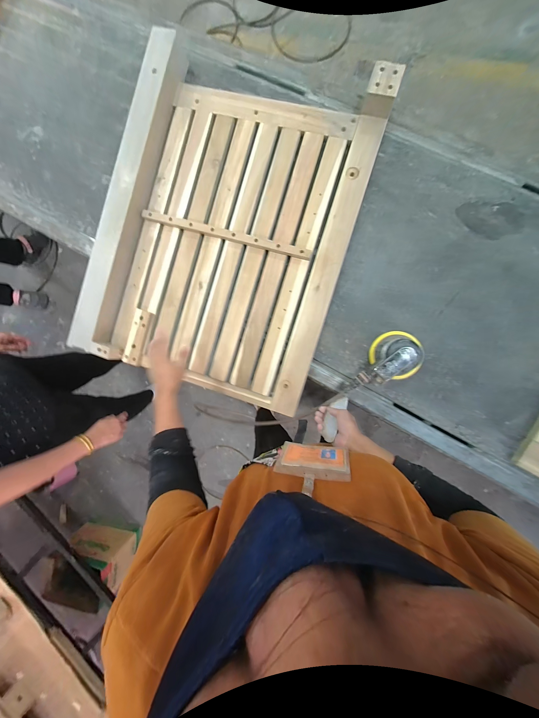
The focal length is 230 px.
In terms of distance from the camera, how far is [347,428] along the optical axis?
46.9cm

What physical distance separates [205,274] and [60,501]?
1.876 m

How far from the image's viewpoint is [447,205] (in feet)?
1.898

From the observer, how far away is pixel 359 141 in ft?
1.905

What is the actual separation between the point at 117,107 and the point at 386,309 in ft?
3.273

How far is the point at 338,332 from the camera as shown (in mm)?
604

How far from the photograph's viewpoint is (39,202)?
2.373 ft

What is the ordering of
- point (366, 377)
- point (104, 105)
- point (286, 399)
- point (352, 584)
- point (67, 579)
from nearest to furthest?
1. point (352, 584)
2. point (366, 377)
3. point (286, 399)
4. point (104, 105)
5. point (67, 579)

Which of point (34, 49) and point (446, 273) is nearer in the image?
point (446, 273)

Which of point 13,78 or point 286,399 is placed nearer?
point 286,399

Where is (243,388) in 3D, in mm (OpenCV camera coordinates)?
(-70, 78, 613)

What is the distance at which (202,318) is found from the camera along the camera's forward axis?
2.063 feet

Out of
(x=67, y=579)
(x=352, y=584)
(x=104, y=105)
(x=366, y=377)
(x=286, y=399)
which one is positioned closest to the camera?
(x=352, y=584)

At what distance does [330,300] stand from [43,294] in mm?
1944

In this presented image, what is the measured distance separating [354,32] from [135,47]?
150.2cm

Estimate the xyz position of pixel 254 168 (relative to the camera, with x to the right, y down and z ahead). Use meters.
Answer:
(-0.040, -0.509, 0.612)

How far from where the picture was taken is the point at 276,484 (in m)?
0.288

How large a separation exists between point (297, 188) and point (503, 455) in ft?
2.814

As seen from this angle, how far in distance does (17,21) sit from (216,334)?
1223 mm

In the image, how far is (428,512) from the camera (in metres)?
0.256

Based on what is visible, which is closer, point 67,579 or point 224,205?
point 224,205

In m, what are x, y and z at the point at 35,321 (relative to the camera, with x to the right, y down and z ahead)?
(-1.580, -0.254, 1.542)

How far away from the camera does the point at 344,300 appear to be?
60.2 cm
